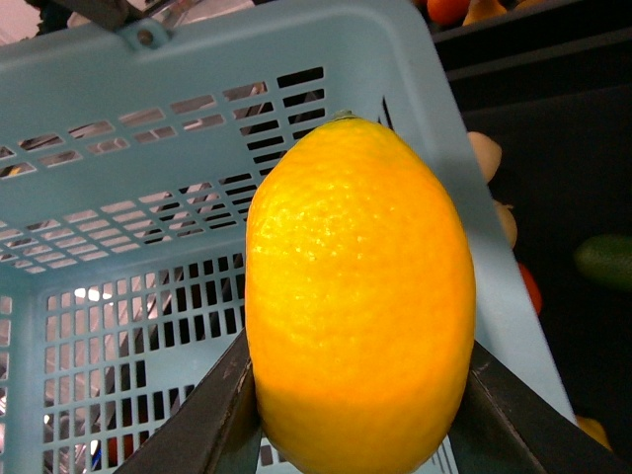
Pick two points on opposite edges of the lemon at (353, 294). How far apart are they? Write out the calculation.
Real span ≈ 4.4 cm
Edges: (245, 294), (475, 294)
Apparent span = 475 - 245 = 230 px
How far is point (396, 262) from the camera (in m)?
0.068
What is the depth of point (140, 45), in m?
0.182
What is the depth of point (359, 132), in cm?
8.0
